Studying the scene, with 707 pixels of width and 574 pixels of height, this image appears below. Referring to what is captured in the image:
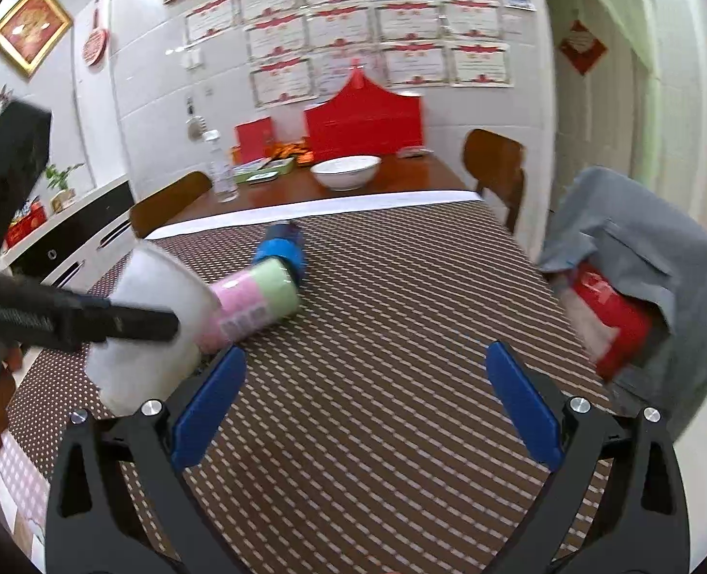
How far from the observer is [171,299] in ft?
0.431

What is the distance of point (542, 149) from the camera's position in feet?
3.510

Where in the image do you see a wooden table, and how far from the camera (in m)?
(412, 174), 0.738 m

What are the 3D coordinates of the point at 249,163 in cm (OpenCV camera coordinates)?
(-40.9, -47.1, 104.4)

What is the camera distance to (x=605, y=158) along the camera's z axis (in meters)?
1.319

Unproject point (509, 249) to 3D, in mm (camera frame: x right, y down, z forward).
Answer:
(223, -51, 386)

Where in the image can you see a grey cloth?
[655,276]

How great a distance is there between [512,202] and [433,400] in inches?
26.44

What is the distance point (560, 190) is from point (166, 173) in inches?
104.05

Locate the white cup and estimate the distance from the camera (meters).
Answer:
(144, 370), 0.118 meters

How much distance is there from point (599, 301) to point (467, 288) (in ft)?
1.006

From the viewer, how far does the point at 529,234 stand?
133.3 centimetres

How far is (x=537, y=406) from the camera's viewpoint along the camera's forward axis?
0.229 feet

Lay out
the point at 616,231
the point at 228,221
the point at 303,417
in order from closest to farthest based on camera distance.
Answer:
the point at 303,417 < the point at 616,231 < the point at 228,221

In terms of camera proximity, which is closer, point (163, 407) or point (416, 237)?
point (163, 407)

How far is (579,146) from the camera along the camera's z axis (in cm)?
149.2

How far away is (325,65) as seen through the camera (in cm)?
95.0

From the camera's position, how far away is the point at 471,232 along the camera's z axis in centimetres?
43.8

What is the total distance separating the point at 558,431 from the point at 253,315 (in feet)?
0.917

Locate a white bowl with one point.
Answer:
[345, 171]

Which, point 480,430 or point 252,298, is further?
point 252,298
